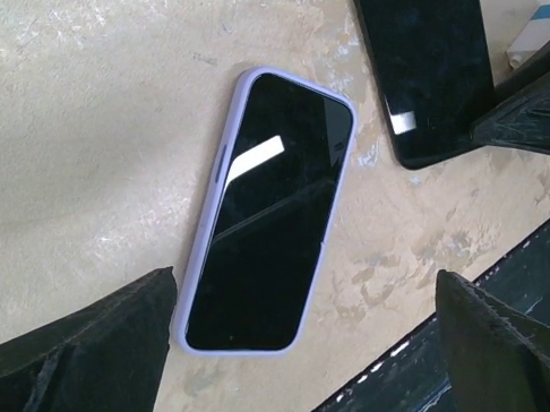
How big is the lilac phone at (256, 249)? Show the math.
True size ≈ 14.9 cm
Endpoints: (228, 354), (302, 80)
Size in pixels = sqrt((302 - 228)^2 + (354 - 80)^2) = 284 px
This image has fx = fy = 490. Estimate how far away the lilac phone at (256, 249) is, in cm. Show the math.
Distance = focal length * true size / size in pixels = 490 * 14.9 / 284 = 25.7 cm
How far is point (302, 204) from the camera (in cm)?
26.8
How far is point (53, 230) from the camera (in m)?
0.21
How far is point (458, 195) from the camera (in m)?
0.36
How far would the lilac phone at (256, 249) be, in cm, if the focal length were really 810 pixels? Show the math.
Distance = focal length * true size / size in pixels = 810 * 14.9 / 284 = 42.5 cm
